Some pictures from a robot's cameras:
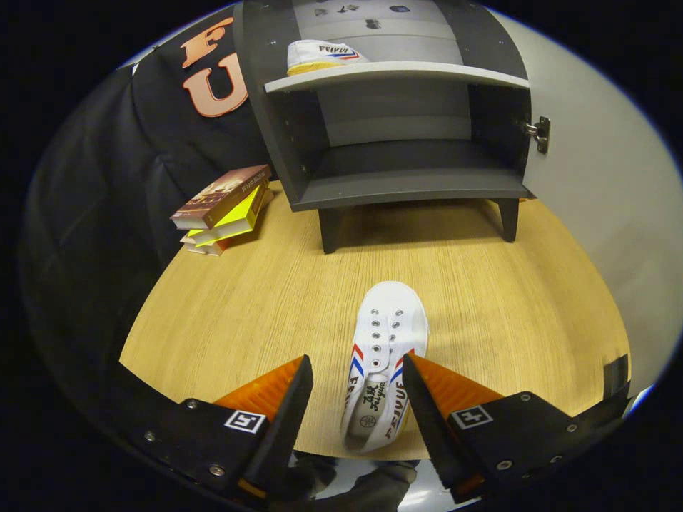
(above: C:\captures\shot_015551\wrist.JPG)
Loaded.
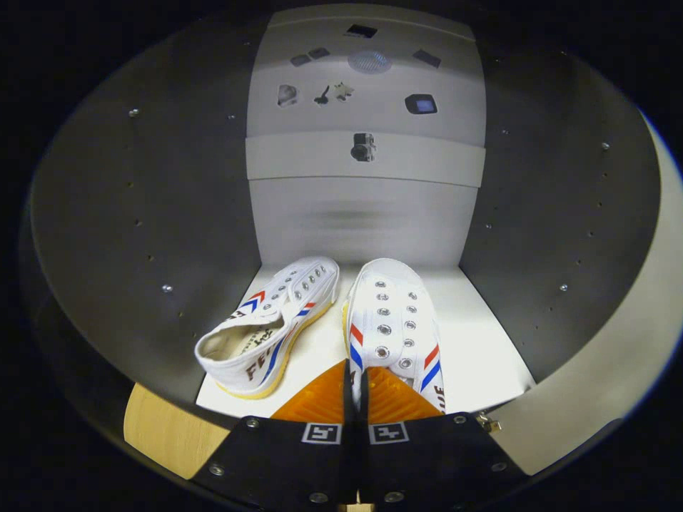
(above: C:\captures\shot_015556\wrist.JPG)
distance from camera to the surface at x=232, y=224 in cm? 26.3 cm
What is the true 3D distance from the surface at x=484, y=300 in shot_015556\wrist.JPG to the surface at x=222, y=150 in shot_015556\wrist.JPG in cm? 40.6 cm
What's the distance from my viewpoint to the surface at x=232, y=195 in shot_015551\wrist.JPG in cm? 45.4 cm
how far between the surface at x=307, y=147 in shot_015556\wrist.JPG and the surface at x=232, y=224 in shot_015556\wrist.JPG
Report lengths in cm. 15.1 cm
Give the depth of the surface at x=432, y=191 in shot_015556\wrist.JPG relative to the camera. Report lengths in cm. 31.0 cm
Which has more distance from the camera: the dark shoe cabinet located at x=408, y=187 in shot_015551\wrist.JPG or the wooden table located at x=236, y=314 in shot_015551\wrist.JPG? The wooden table
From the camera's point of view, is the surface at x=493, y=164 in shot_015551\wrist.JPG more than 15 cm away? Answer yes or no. Yes
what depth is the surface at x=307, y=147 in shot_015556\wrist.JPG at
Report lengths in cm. 28.2 cm
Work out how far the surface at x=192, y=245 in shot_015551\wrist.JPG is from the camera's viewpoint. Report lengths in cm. 49.7 cm
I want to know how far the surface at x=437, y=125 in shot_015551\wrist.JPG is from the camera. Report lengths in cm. 42.8 cm
